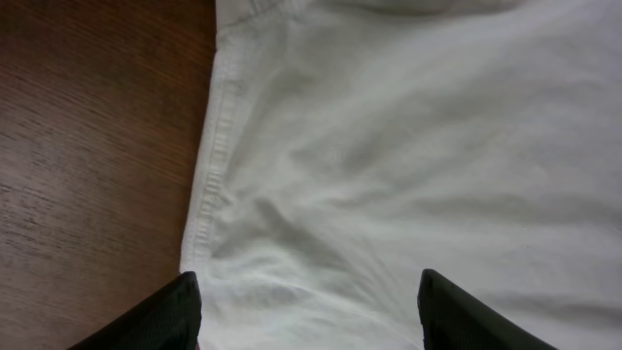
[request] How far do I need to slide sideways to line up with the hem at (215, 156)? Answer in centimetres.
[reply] It's 4 centimetres to the left.
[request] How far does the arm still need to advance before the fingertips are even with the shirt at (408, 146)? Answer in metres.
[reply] Something like 0.07 metres.
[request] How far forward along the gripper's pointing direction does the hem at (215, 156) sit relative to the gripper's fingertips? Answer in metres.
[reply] 0.06 metres more.
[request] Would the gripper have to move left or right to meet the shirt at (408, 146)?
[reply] Right.
